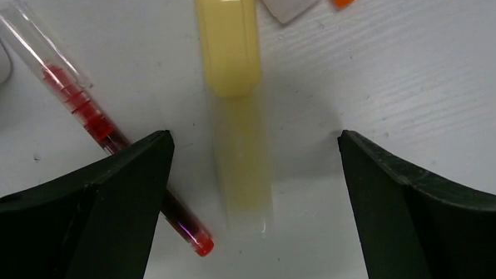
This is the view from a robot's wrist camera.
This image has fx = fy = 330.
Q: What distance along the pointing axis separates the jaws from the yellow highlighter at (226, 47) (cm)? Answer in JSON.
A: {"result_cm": 1.6}
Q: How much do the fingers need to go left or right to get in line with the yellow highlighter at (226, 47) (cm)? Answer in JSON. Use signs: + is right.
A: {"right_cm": -1.1}
